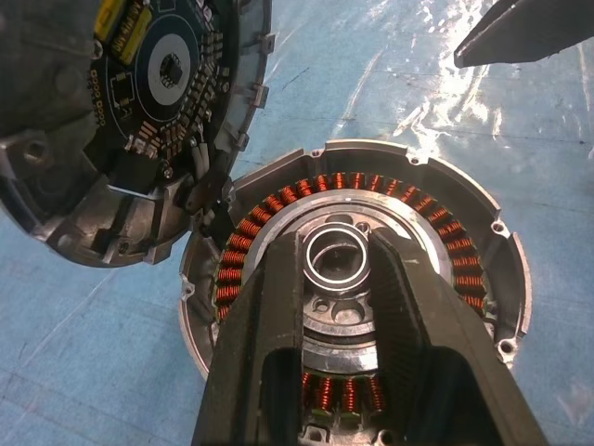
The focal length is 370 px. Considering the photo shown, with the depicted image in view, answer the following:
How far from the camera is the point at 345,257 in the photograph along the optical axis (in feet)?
0.36

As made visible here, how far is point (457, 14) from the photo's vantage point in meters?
0.23

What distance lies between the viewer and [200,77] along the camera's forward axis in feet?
0.32

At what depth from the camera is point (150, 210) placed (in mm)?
90

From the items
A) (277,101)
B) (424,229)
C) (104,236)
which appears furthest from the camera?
(277,101)

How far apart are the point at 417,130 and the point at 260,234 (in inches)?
4.08

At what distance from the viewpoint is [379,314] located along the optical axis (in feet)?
0.29

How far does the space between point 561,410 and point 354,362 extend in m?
0.07

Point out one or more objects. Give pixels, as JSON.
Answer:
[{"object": "small silver ring", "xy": [338, 255]}]

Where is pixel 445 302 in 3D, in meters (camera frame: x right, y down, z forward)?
(0.027, 0.014, 0.066)

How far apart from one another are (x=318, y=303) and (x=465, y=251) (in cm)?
4.5

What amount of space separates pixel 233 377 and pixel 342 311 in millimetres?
45

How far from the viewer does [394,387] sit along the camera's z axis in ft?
0.24

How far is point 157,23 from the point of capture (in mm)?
77

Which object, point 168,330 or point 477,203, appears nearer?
point 477,203

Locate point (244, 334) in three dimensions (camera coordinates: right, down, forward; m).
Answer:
(-0.009, 0.019, 0.064)

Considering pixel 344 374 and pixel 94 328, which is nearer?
pixel 344 374

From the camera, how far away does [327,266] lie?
0.11 meters
